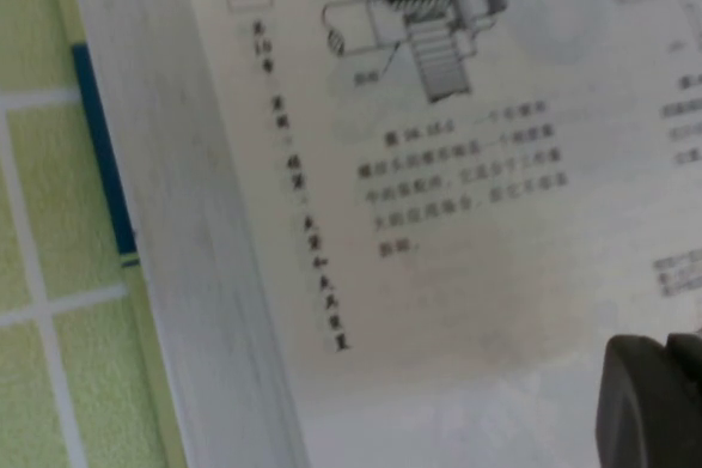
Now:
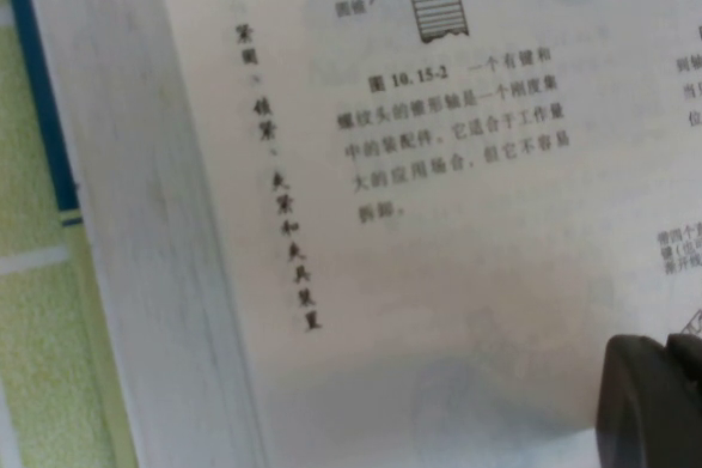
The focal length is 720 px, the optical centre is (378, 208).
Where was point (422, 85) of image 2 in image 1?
[431, 138]
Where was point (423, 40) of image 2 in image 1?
[431, 100]
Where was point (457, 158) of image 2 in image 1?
[465, 199]
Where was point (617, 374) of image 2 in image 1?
on the gripper
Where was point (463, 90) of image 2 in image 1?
[468, 140]
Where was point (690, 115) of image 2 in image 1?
[676, 155]
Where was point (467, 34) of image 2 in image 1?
[469, 93]
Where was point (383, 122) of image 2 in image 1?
[398, 171]
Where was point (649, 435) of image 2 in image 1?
on the gripper
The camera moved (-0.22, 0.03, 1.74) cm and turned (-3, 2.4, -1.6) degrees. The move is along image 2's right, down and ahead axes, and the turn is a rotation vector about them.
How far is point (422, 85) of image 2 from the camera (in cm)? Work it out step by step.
In image 1: (431, 138)
Lens distortion: small
Corrected for the turn = (431, 138) rotated by (3, -2.4, 1.6) degrees = (403, 101)
Shift in x = 403 - 422 = -19 px
Pixels from centre = 403 - 378 = 25 px
Depth = (focal length × move right - pixels from centre × move ahead) / shift = (720 × (-0.22) - 25 × 1.74) / (-19) = (-158.4 - 43.5) / (-19) = -201.9 / (-19) = 10.6 cm
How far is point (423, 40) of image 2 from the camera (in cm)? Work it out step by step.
In image 1: (431, 100)
Lens distortion: small
Corrected for the turn = (431, 100) rotated by (3, -2.4, 1.6) degrees = (405, 63)
Shift in y = 63 - 40 = 23 px
Pixels from centre = 63 - 208 = -145 px
Depth = (focal length × move down - pixels from centre × move ahead) / shift = (720 × 0.03 - (-145) × 1.74) / 23 = (21.6 - (-252.3)) / 23 = 273.9 / 23 = 11.9 cm
